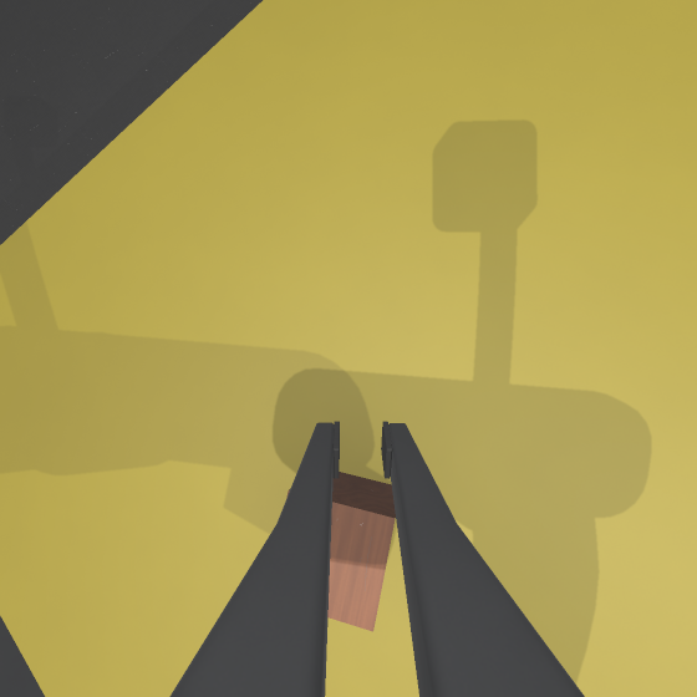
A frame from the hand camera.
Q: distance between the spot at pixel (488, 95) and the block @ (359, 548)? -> About 0.202 m, straight-line.
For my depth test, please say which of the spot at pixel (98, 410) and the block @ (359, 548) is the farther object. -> My answer is the spot at pixel (98, 410).
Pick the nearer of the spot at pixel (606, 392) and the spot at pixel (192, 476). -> It's the spot at pixel (606, 392).
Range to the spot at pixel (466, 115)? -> Around 0.188 m.
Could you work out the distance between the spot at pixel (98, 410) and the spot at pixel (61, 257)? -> Straight line: 0.086 m.
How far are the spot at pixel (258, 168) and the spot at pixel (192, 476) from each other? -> It comes to 0.156 m.
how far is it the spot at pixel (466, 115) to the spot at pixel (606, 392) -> Straight line: 0.139 m.
